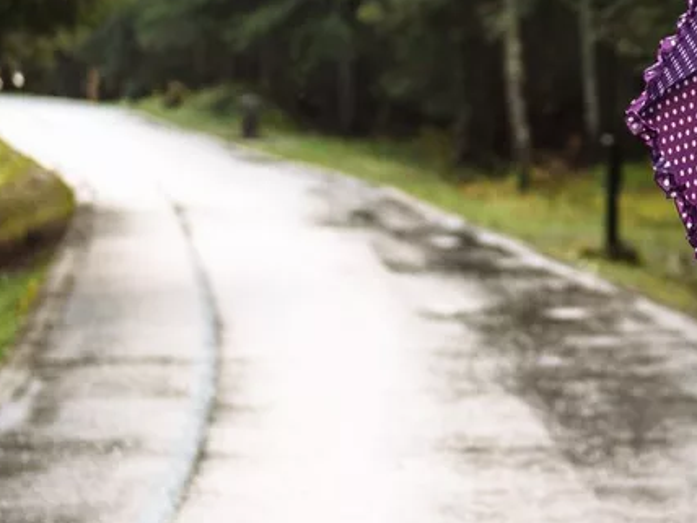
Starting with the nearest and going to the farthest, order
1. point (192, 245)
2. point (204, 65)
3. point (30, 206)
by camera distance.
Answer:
point (192, 245)
point (30, 206)
point (204, 65)

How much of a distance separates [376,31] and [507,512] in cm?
3599

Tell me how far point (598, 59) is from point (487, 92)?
2720 mm

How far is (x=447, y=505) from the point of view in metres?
9.67

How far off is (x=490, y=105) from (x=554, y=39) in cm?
318

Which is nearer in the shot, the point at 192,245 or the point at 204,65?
the point at 192,245

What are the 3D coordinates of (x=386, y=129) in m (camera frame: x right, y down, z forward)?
(1.03, -3.54, 50.46)

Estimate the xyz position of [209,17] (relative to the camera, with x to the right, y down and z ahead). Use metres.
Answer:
(-3.63, -6.42, 49.70)

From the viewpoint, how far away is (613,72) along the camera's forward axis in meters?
40.1

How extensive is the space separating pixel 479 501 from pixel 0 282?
1197 centimetres

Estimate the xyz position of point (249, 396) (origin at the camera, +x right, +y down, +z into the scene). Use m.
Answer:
(-0.66, 0.92, 13.02)

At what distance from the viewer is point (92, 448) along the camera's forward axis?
1119 cm

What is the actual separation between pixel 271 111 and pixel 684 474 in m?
44.1

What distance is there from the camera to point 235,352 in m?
15.0

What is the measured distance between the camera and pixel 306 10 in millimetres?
47809

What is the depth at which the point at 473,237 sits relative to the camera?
25.3m

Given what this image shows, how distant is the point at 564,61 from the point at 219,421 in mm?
30600

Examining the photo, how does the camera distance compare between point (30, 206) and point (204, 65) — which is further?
point (204, 65)

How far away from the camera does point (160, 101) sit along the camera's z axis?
63.8m

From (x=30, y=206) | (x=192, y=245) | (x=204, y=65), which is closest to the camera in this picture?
(x=192, y=245)

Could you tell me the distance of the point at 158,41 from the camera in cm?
5105

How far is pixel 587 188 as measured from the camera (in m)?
37.5
